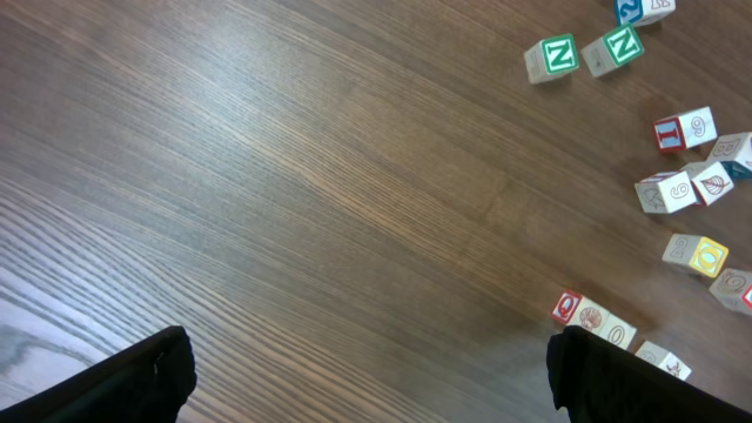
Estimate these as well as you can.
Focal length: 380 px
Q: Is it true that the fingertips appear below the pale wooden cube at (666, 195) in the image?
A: yes
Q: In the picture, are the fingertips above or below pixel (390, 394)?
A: above
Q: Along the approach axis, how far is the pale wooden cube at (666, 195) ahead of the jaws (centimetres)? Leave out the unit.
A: 23.6
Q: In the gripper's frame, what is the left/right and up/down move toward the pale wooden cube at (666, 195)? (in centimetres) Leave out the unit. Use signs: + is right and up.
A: (+25.7, -6.2)
